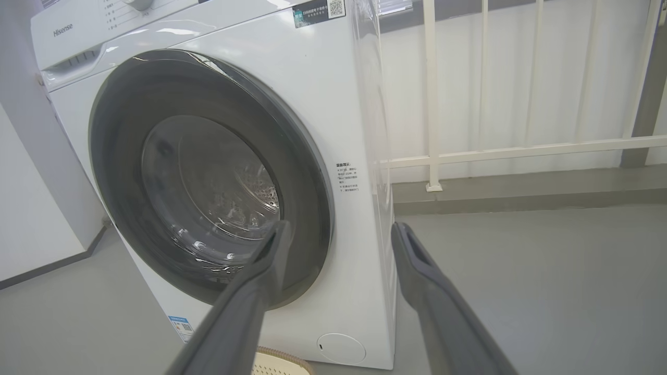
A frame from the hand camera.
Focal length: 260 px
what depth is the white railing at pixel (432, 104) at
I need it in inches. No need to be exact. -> Looks like 40 inches.
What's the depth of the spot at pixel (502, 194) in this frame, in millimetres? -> That's 1024 millimetres.
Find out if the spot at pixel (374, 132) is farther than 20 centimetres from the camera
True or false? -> true
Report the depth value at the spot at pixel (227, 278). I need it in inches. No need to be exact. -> 19 inches or so.
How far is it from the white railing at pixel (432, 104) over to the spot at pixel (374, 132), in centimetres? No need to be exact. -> approx 70 centimetres
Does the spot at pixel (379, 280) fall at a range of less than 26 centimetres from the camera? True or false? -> false
